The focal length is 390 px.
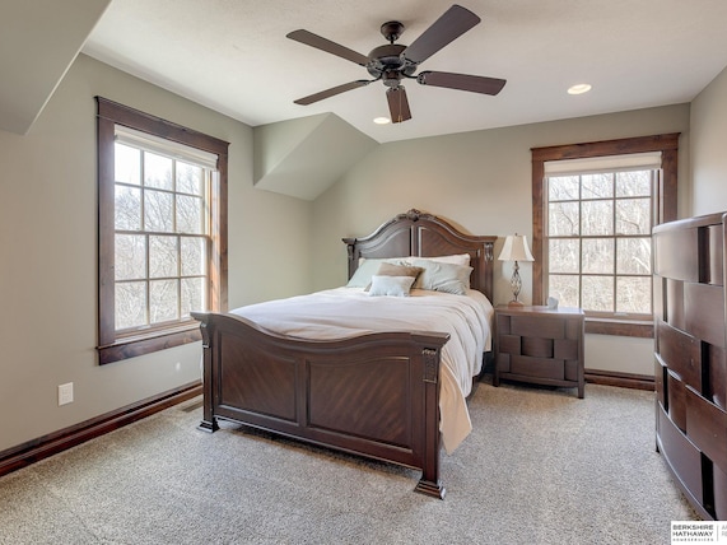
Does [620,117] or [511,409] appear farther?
[620,117]

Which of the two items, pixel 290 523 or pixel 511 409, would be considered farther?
pixel 511 409

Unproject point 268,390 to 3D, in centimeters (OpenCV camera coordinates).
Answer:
(-60, 74, 245)

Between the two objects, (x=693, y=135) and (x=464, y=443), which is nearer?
(x=464, y=443)

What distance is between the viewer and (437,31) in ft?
5.92

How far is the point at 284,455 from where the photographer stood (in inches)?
91.4

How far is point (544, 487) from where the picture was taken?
2.02m

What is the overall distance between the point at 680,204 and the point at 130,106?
4.55 m

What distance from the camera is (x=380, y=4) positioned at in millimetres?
2012

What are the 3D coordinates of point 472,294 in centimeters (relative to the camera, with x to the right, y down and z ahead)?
(106, 22, 382)

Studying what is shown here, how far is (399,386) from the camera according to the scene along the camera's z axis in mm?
2067

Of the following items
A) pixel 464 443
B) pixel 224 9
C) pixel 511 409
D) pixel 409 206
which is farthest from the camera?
pixel 409 206

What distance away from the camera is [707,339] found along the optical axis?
161 cm

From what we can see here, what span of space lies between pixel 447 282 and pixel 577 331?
1.15 m

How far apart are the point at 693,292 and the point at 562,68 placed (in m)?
1.83

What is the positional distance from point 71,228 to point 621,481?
350cm

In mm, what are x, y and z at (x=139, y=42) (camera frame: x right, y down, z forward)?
(-1378, -1411, 2376)

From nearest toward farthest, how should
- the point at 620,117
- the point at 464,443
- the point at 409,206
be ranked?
the point at 464,443
the point at 620,117
the point at 409,206

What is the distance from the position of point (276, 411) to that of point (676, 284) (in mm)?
2262

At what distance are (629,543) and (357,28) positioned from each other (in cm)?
280

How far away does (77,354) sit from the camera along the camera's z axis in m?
2.49

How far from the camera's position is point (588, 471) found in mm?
2165

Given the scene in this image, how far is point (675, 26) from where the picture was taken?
88.5 inches
